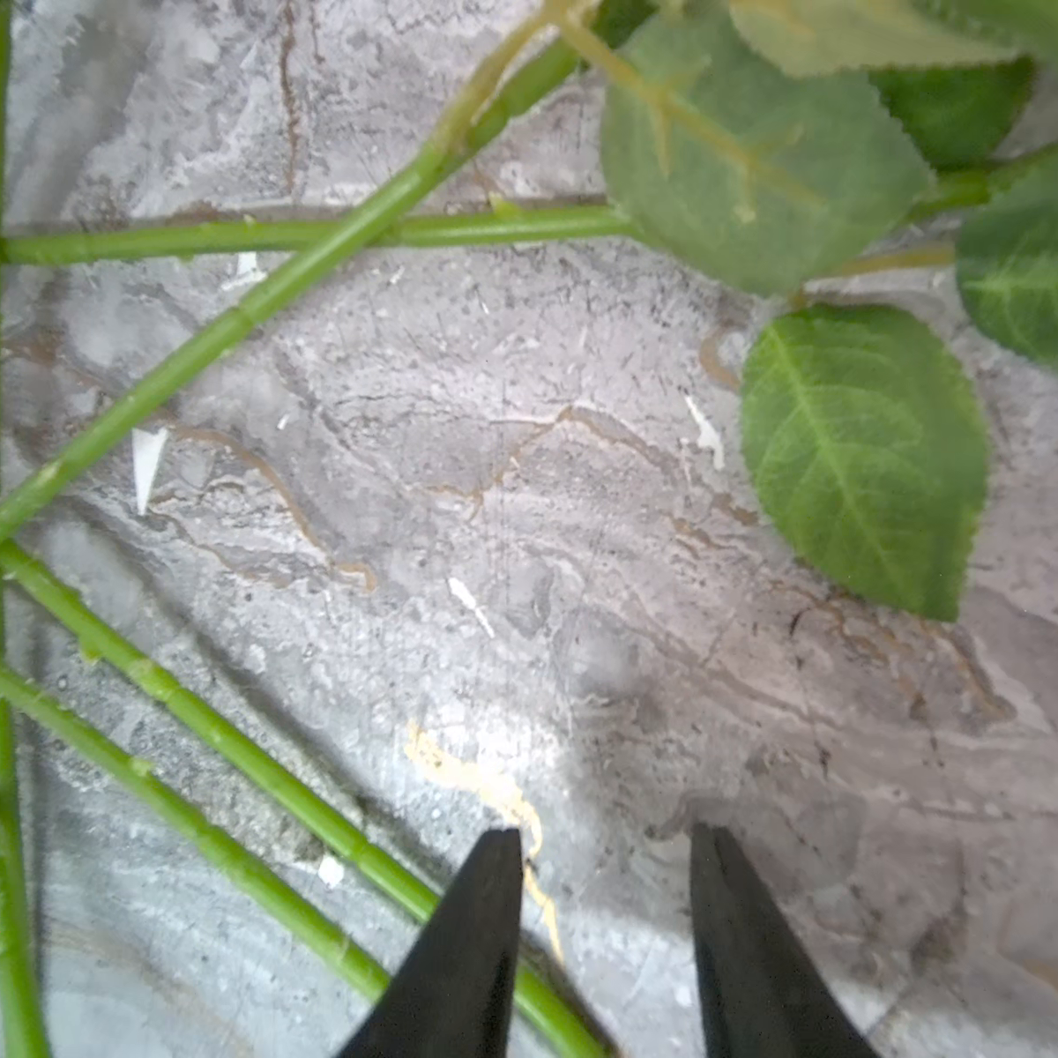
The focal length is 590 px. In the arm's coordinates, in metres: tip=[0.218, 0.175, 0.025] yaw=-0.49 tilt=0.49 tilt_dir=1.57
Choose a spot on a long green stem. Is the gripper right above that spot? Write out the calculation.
Long green stem: at (107, 644)
Where the gripper would land: (639, 801)
Error right in the picture: about -0.112 m
Error up in the picture: about 0.024 m
Picture right, in the arm's axes = (cos(yaw), sin(yaw)) = (cos(-0.49), sin(-0.49)) = (0.882, -0.471)
Picture up, in the arm's axes = (-sin(yaw), cos(yaw)) = (0.471, 0.882)
Move = error right * picture right + error up * picture up = -0.112 * (0.882, -0.471) + 0.024 * (0.471, 0.882) = (-0.087, 0.074) m
New position = tip + move = (0.218, 0.175) + (-0.087, 0.074) = (0.131, 0.249) m
Distance to move = sqrt((-0.087)^2 + 0.074^2) = 0.114 m
Lined up (within 0.02 m)? 0.114 >= 0.02, so no
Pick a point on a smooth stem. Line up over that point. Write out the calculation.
Smooth stem: at (248, 872)
Where the gripper would land: (639, 801)
Error right in the picture: about -0.081 m
Error up in the picture: about -0.020 m
Picture right, in the arm's axes = (cos(yaw), sin(yaw)) = (cos(-0.49), sin(-0.49)) = (0.882, -0.471)
Picture up, in the arm's axes = (-sin(yaw), cos(yaw)) = (0.471, 0.882)
Move = error right * picture right + error up * picture up = -0.081 * (0.882, -0.471) + (-0.020) * (0.471, 0.882) = (-0.081, 0.021) m
New position = tip + move = (0.218, 0.175) + (-0.081, 0.021) = (0.137, 0.196) m
Distance to move = sqrt((-0.081)^2 + 0.021^2) = 0.084 m
Lined up before the move (within 0.02 m)? 0.084 >= 0.02, so no
